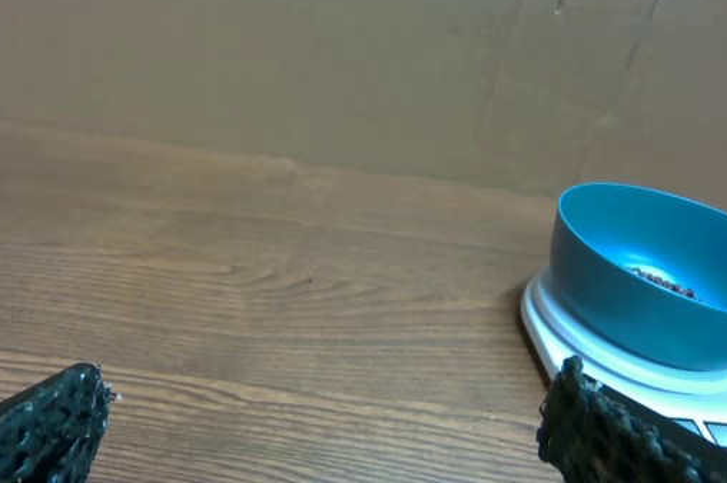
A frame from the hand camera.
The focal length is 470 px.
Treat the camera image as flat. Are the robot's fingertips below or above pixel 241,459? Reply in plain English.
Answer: The robot's fingertips appear above pixel 241,459 in the camera image.
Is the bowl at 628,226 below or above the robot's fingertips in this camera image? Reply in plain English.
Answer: In the camera image, the bowl at 628,226 is above the robot's fingertips.
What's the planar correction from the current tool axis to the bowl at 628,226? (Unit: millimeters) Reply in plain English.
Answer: Go 253 mm right and 102 mm down.
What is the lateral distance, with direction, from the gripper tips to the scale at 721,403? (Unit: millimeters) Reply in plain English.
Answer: Looks like 253 mm right.
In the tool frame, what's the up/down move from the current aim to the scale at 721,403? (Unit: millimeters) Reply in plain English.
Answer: Should be 163 mm down.
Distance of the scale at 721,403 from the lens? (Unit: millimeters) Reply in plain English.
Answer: Looks like 299 mm.
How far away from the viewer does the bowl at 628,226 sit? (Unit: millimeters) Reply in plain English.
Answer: That's 396 mm.
